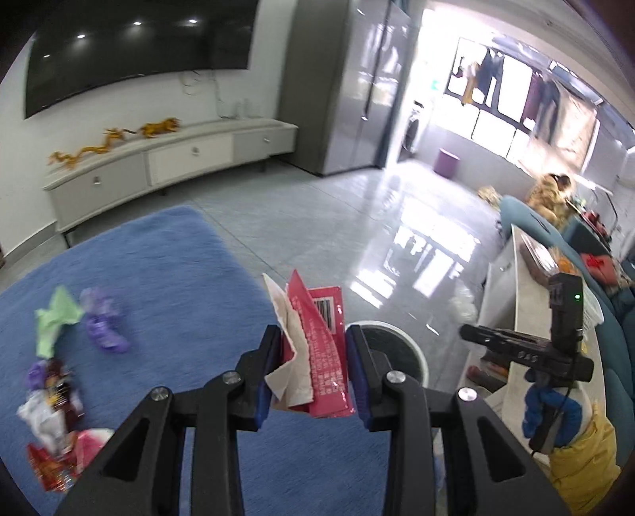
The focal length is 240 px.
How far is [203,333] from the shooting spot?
25.6cm

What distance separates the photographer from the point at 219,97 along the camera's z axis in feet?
4.46

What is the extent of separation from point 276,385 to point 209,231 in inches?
14.42

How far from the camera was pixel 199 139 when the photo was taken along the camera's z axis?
124.1 centimetres

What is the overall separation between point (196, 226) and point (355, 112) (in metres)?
1.81

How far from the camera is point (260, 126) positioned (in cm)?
154.9

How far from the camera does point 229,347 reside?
25.0 centimetres

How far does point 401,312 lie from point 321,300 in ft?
3.10

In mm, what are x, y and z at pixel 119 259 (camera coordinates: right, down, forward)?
(-317, -14, 303)

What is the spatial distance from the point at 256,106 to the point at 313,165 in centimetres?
71.9

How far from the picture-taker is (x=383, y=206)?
1729mm

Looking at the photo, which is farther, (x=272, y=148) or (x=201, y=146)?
(x=272, y=148)

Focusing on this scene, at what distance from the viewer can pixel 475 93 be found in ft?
7.55

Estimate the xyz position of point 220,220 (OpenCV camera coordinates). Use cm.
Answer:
(-51.1, -25.9, 124.4)

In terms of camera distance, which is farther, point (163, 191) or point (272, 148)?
point (272, 148)

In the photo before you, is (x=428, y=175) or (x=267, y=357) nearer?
(x=267, y=357)

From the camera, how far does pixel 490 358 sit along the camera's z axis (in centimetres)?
65.7

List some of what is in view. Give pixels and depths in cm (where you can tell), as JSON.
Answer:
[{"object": "white trash bin", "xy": [412, 357], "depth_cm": 53.0}, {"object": "pink wrapper", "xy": [325, 353], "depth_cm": 10.2}, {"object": "blue rug", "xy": [166, 278], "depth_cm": 30.1}, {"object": "green paper", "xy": [53, 321]}]
